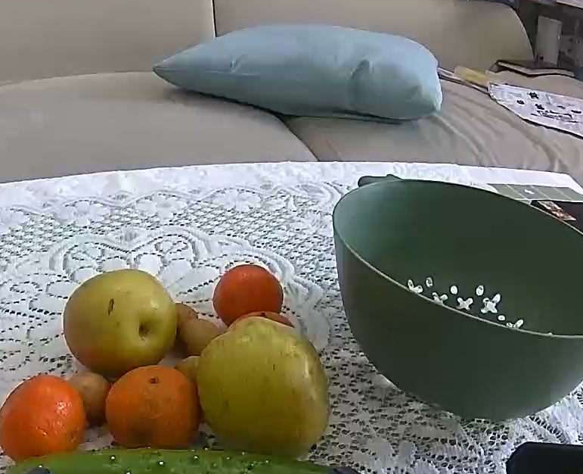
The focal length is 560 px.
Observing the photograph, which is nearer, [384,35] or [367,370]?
[367,370]

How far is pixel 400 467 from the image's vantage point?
0.27m

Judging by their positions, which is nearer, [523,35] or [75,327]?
[75,327]

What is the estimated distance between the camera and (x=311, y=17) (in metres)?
1.37

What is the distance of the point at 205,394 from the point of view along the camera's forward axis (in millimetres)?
248

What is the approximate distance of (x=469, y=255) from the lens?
42.5 cm

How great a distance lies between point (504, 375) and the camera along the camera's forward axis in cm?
26.9

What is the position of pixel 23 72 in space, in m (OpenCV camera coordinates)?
(-0.589, -0.401, 1.154)

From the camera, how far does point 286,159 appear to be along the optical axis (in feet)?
2.47

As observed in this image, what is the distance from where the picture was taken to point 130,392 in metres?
0.25

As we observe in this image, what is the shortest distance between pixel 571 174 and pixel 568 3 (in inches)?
33.62

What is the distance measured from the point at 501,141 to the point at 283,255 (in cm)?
61.4

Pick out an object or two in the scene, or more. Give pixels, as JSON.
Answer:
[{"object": "dark green colander bowl", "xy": [483, 307]}]

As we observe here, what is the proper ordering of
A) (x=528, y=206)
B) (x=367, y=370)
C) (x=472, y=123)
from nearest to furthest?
(x=367, y=370) → (x=528, y=206) → (x=472, y=123)

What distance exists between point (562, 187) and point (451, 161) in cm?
17.4

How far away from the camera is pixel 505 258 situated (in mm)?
417

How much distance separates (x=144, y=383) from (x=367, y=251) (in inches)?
7.76

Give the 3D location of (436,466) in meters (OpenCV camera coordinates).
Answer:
(0.080, 0.116, 0.274)
